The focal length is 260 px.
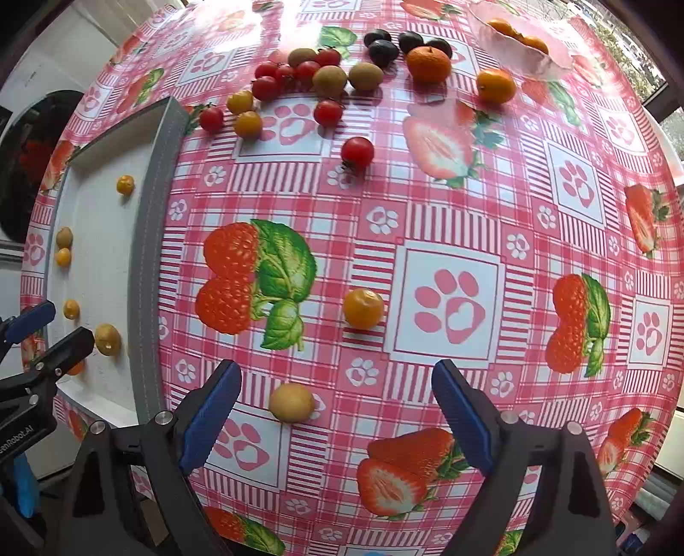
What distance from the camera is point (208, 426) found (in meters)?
0.073

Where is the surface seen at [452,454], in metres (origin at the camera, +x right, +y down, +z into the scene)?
(0.082, 0.114, 0.144)

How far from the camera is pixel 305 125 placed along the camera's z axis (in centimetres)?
17.1

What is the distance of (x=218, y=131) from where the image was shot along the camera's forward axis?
18.0 centimetres

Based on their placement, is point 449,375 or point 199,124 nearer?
point 449,375

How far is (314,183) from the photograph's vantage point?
0.167 m

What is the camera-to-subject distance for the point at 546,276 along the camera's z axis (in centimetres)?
14.5

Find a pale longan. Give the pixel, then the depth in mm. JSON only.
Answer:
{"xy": [291, 402], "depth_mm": 139}

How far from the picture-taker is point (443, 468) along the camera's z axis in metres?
0.144

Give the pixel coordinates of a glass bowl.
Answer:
(551, 64)

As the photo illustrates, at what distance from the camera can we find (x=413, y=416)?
150mm

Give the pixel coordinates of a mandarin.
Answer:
(428,64)

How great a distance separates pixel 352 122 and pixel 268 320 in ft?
0.511

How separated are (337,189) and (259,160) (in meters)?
0.066

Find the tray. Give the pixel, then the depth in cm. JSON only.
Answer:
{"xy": [151, 240], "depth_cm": 16.4}

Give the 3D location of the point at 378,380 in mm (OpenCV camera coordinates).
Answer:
(27, 55, 156)

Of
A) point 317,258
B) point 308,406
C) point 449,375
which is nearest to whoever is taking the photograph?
point 449,375

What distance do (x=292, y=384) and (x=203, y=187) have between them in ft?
0.530

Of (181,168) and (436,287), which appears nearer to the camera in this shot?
(436,287)

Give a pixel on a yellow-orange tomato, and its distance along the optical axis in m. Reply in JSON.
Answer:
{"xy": [363, 309], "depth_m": 0.140}

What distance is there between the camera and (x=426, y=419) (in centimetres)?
14.9

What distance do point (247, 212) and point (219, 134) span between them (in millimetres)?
87
